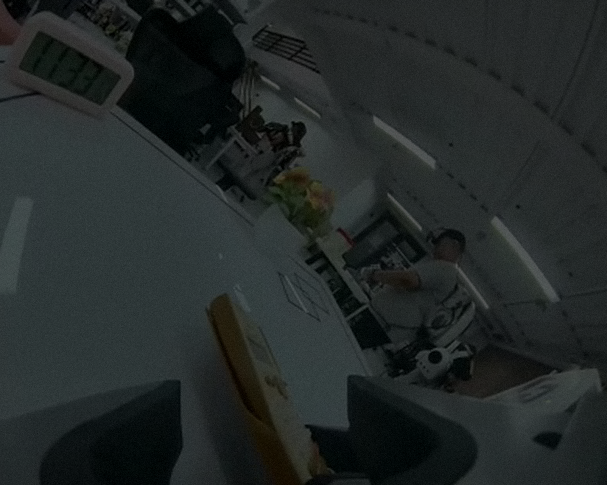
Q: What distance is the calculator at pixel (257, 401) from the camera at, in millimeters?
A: 92 millimeters
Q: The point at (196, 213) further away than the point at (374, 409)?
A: yes
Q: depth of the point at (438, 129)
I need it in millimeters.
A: 3038 millimeters
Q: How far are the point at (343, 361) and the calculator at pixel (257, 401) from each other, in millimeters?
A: 298 millimeters
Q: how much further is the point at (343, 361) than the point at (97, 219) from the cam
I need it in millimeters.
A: 223 millimeters
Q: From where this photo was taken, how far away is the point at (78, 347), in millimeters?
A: 70 millimeters
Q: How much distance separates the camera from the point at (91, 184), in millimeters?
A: 142 millimeters
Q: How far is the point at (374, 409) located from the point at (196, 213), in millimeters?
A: 275 millimeters
